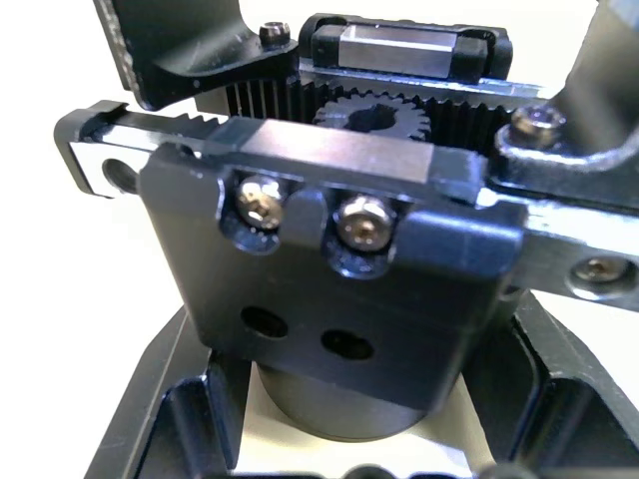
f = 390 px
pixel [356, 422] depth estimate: 7.2 cm
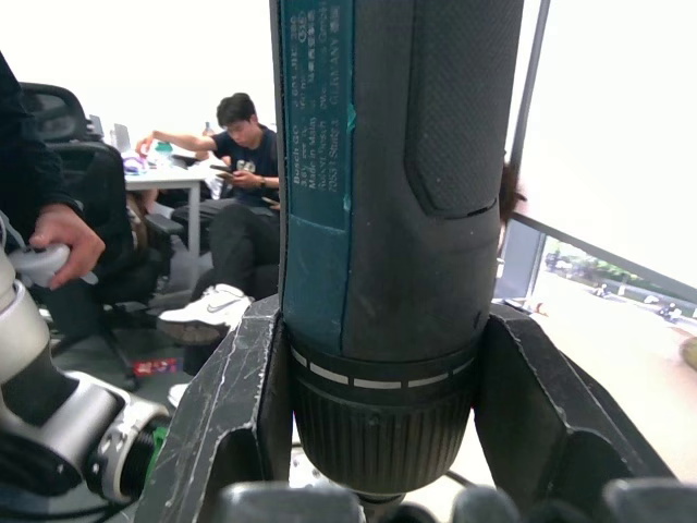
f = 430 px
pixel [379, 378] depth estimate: 7.1 cm
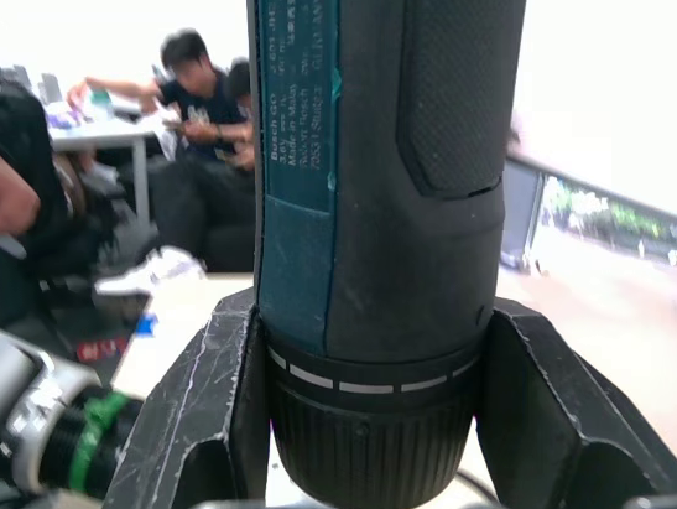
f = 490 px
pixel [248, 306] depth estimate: 8.0 cm
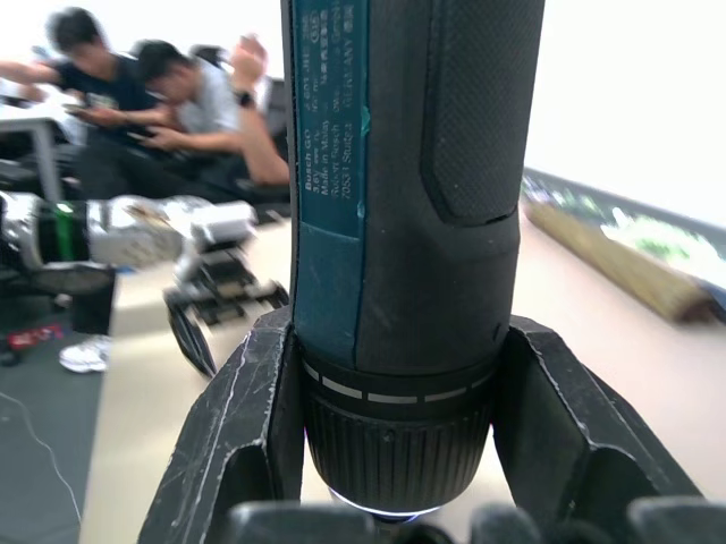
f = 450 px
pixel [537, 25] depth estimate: 6.0 cm
